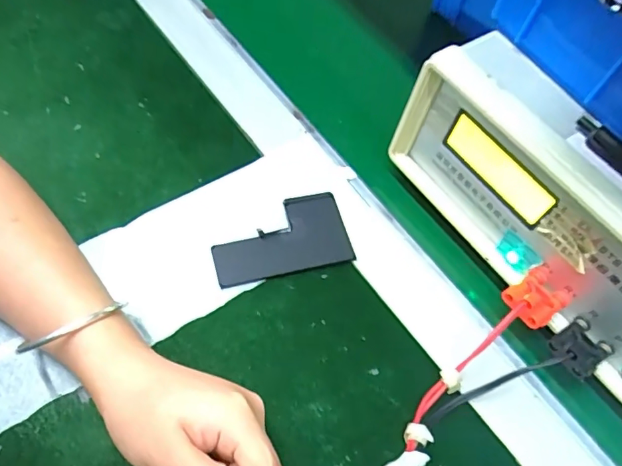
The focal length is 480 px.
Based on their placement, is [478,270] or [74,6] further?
[74,6]

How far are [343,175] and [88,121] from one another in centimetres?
20.8

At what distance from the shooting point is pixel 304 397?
0.289m

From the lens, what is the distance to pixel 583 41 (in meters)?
0.298

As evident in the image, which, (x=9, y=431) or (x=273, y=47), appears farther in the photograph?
(x=273, y=47)

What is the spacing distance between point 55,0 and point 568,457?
56.0 cm

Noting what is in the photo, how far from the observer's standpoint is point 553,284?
0.319 meters

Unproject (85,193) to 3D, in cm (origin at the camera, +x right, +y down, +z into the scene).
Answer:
(-16.7, -2.8, 34.6)

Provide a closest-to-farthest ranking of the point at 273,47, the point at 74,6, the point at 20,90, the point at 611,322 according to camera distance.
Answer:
the point at 611,322
the point at 20,90
the point at 74,6
the point at 273,47

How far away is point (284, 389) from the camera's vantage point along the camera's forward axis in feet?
0.953

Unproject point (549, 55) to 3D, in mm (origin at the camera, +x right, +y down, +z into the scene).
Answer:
(140, -103, 315)

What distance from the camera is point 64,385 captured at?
0.891 feet

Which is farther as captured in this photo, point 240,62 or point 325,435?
point 240,62

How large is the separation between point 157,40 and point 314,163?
0.614 feet

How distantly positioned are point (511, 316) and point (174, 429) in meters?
0.212

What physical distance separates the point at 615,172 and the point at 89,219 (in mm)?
327

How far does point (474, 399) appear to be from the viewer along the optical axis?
29.8 cm

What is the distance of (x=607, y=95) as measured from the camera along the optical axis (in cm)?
28.8

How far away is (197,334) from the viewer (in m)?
0.304

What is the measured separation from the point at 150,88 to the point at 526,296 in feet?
1.074

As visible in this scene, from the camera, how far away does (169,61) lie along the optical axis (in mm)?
432

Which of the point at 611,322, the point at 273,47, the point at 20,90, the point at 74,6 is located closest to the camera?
the point at 611,322

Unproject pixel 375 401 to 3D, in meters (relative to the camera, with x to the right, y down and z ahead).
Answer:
(0.039, 0.106, 0.294)
